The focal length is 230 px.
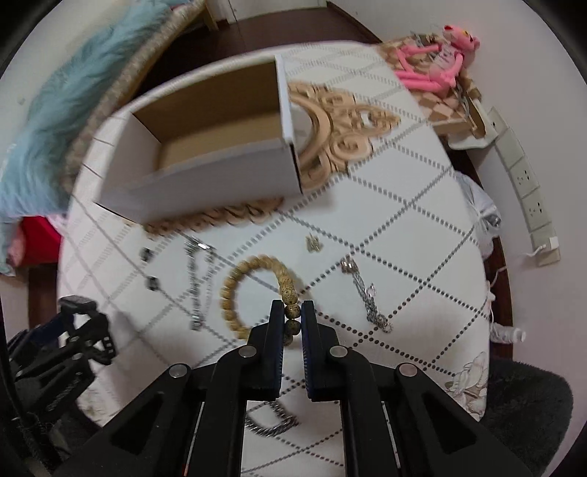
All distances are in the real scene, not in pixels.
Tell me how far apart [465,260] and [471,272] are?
0.52 inches

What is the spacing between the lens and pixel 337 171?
0.626ft

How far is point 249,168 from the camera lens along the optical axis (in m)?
0.144

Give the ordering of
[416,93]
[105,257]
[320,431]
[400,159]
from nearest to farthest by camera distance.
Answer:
[320,431]
[400,159]
[105,257]
[416,93]

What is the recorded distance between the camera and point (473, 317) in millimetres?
142

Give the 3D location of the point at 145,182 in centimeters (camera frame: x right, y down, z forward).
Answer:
(-10.7, -4.9, 13.5)

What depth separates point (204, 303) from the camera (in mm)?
179

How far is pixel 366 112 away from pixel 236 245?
0.195 metres

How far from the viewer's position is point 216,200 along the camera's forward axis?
18.4 cm

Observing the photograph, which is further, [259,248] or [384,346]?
[259,248]

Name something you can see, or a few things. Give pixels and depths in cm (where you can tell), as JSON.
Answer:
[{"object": "wooden bead bracelet", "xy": [253, 290]}, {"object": "small earring", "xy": [314, 242], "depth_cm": 17.8}, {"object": "chunky chain", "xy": [272, 422]}, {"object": "pink plush", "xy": [437, 62]}]

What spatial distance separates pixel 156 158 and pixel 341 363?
11.27 inches

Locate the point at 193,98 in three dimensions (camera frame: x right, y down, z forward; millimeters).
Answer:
(-104, -159, 183)

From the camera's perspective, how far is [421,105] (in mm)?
457

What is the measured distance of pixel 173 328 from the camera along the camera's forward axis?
0.177 meters

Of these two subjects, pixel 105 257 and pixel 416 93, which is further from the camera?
pixel 416 93

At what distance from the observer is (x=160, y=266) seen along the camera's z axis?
0.637 ft

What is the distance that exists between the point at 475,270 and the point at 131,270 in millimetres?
338
